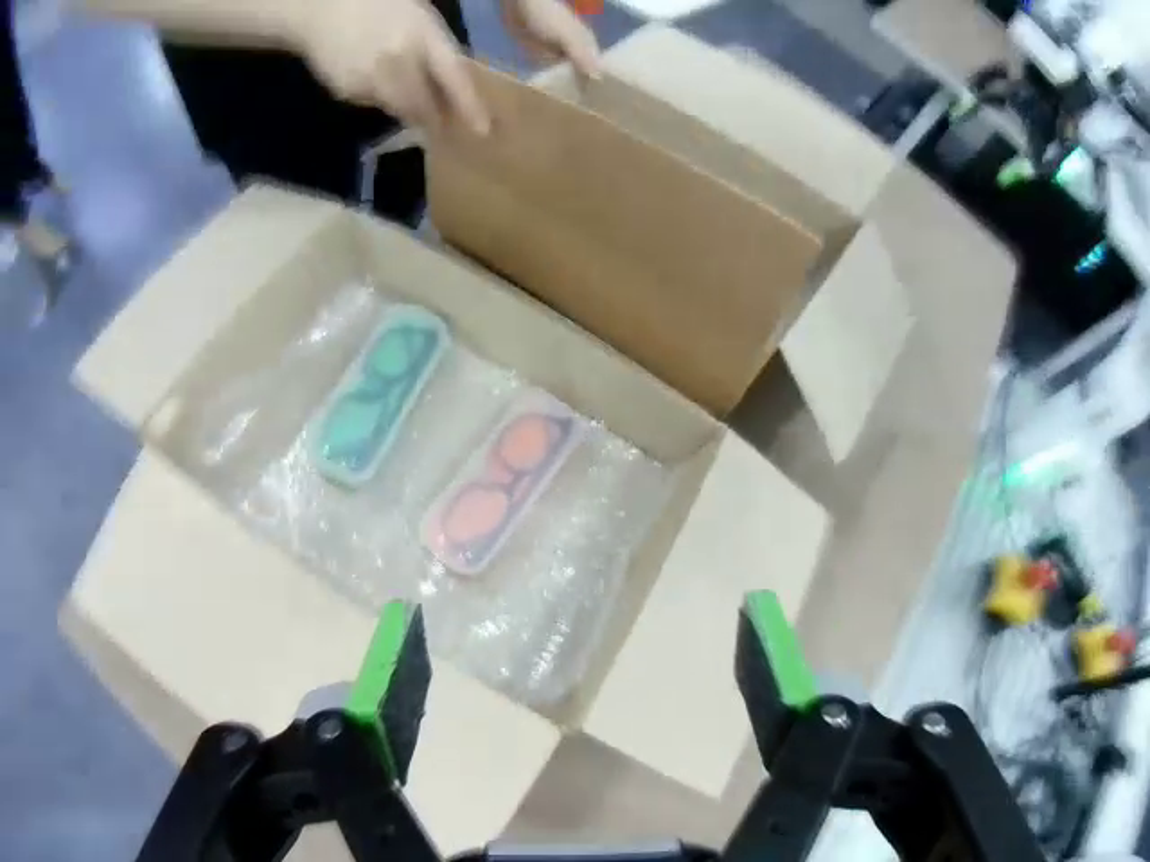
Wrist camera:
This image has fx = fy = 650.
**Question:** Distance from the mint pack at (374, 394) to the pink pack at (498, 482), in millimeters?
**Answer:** ~125 millimeters.

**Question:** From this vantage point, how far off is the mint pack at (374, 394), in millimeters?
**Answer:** ~511 millimeters.

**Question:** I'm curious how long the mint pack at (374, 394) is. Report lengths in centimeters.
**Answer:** ~16.1 centimeters.

